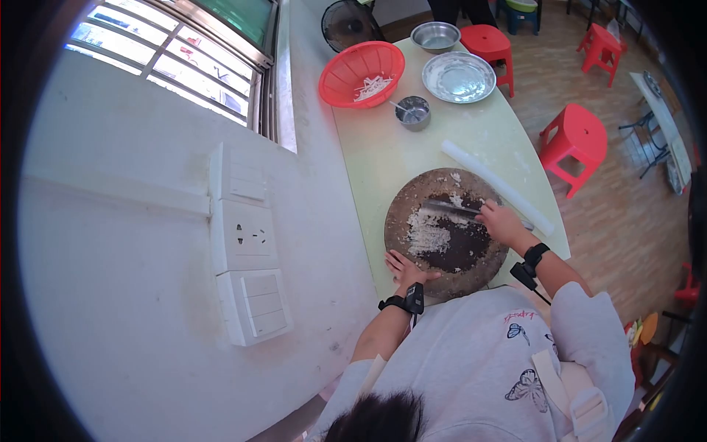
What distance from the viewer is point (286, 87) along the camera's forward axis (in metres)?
0.540

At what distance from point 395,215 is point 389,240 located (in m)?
0.070

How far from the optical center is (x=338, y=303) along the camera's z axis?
44.9 centimetres

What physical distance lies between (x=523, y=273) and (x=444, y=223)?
0.807ft

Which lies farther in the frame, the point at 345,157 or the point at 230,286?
the point at 345,157

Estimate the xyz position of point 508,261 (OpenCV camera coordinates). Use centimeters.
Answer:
(38.9, 10.4, 50.3)

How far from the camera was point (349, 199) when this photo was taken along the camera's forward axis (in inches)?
26.91

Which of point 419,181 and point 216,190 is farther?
point 419,181

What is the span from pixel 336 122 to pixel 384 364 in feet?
2.536

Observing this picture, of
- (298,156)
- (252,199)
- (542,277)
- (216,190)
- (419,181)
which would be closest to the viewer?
(216,190)

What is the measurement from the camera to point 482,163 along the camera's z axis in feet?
1.817

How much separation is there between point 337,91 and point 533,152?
67.2cm

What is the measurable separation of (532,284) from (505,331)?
0.224 m

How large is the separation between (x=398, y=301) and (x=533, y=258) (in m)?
0.281

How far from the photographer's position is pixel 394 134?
672 millimetres

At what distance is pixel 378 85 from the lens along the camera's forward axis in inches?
28.00

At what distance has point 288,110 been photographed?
52.1cm

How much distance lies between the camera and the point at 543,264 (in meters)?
0.304

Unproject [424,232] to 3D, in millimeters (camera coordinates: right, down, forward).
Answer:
(161, 26, 567)

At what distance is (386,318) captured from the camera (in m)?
0.371

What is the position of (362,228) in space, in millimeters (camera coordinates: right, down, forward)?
(2, 19, 683)

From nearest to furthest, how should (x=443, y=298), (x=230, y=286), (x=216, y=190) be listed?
(x=230, y=286) → (x=216, y=190) → (x=443, y=298)
